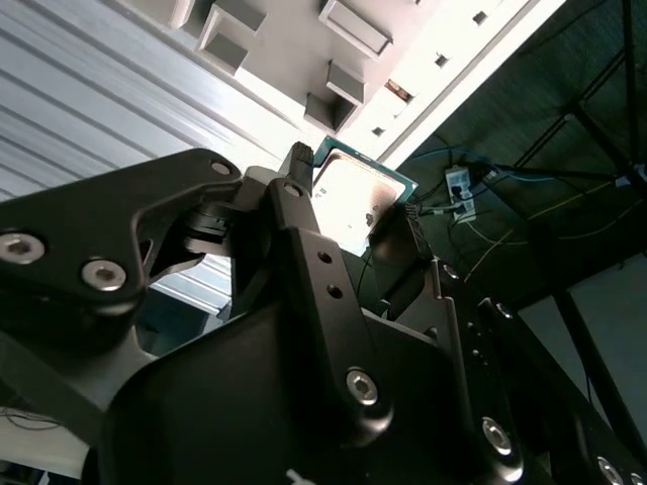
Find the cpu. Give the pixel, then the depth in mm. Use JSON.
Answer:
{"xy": [354, 193], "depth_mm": 144}

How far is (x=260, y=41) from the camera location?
31.9cm

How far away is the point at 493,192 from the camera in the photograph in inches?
53.98

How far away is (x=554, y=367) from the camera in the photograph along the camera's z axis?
0.107 m

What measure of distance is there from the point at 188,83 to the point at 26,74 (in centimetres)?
15.0

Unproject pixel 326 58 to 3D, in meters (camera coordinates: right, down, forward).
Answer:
(0.003, -0.148, 0.324)

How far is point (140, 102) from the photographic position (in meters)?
0.372

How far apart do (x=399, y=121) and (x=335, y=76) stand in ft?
0.279

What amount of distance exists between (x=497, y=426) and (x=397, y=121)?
0.329 metres

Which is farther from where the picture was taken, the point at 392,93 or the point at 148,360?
the point at 392,93

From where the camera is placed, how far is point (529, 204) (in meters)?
1.406

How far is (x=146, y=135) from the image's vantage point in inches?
15.61

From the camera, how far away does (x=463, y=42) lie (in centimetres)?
31.6

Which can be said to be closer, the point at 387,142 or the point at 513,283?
the point at 387,142

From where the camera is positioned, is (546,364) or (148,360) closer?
(148,360)

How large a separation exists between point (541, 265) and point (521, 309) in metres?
0.455

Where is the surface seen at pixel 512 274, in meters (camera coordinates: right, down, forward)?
(0.789, 0.141, 1.656)

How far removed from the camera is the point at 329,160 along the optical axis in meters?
0.137
